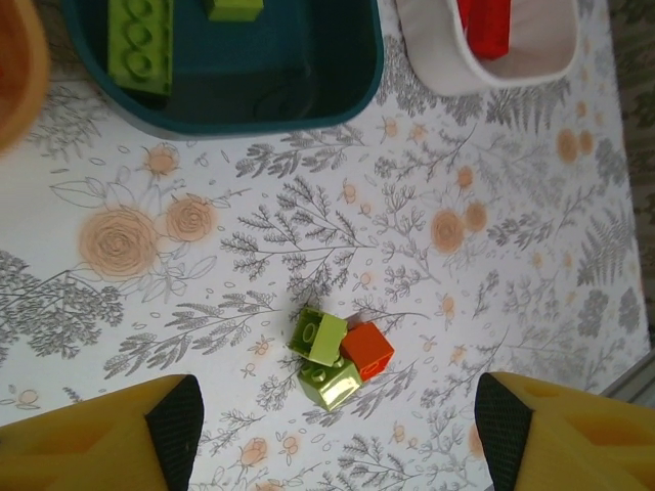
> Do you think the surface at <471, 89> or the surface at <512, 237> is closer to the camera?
the surface at <471, 89>
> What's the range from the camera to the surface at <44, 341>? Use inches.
8.3 in
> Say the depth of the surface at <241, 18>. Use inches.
10.1 in
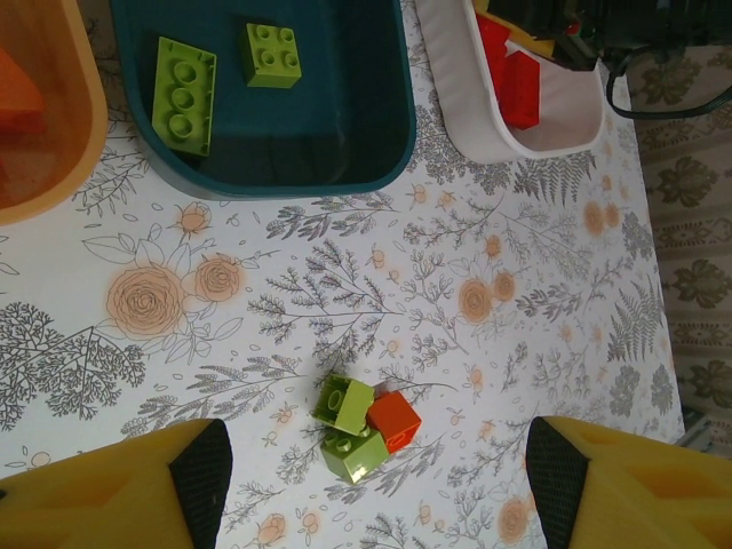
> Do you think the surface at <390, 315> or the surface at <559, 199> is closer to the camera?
the surface at <390, 315>
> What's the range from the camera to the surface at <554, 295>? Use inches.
17.9 in
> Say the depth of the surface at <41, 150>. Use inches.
8.7 in
